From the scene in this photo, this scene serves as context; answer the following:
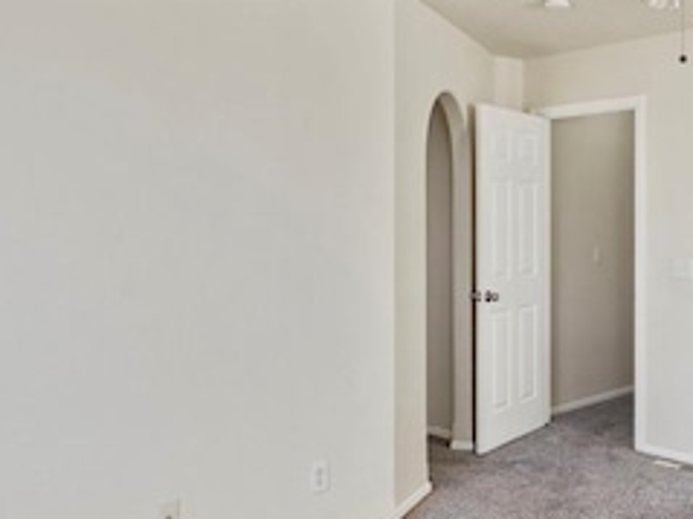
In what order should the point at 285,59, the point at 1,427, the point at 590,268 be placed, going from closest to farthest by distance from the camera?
the point at 1,427 → the point at 285,59 → the point at 590,268

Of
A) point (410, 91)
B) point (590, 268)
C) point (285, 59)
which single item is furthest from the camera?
point (590, 268)

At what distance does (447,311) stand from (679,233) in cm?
146

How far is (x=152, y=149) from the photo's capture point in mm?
2808

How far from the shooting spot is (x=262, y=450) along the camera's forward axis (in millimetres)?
3053

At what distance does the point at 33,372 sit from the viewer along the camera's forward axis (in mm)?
2623

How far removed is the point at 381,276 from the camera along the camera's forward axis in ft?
11.1

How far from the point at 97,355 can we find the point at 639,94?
3067 mm

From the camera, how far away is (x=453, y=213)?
4.44 m

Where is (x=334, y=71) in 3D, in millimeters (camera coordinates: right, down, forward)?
(-13, -747, 3205)

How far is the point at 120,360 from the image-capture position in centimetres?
276

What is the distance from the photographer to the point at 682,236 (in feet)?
13.1

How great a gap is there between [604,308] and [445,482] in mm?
2215

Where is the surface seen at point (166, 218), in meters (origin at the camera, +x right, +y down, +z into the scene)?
(-0.57, -0.13, 2.84)

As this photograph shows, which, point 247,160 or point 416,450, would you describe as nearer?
point 247,160

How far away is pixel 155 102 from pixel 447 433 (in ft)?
9.24

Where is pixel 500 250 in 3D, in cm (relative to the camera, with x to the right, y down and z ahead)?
(90, -5, 437)

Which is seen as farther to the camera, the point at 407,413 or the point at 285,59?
the point at 407,413

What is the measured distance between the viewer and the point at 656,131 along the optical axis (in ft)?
13.4

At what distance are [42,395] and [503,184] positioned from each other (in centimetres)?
263

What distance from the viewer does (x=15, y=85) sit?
258 cm

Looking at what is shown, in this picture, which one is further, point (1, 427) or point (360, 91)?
point (360, 91)

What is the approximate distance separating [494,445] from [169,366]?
2246 mm
